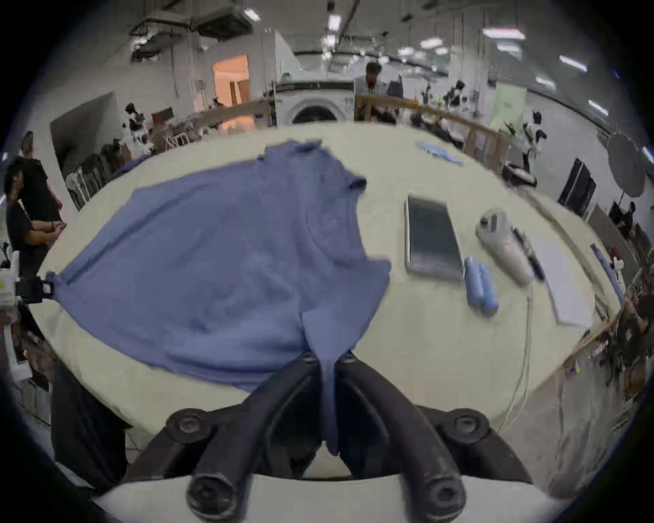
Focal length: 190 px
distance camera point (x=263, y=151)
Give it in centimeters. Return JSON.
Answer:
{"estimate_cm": 49.9}
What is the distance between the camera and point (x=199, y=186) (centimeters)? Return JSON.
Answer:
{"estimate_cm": 35.4}
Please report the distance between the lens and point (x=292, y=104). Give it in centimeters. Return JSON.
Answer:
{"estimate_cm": 110.8}
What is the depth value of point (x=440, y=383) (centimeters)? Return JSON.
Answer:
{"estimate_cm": 13.9}
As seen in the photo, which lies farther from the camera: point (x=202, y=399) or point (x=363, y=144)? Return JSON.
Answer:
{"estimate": "point (x=363, y=144)"}
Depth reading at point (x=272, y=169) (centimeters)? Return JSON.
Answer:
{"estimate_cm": 38.2}
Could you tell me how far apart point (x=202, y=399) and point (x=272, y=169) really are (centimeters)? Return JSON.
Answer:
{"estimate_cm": 41.9}
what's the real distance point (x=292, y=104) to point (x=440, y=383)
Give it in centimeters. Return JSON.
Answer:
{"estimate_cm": 164.7}
